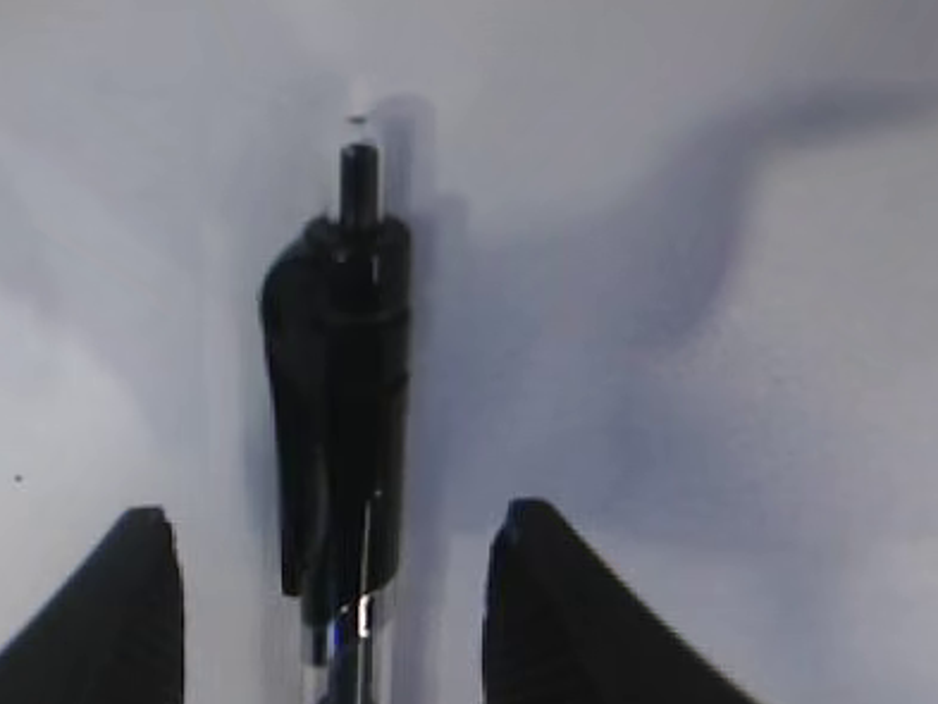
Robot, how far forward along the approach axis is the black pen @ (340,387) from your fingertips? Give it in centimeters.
1.0 cm forward.
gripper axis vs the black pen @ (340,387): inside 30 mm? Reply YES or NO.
YES
